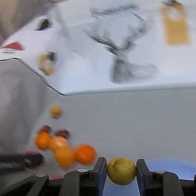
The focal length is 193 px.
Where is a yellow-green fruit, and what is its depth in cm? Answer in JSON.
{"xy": [121, 171], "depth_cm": 13.1}
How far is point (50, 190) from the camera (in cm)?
8.4
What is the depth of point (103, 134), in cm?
37.4
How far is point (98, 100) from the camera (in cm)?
45.1
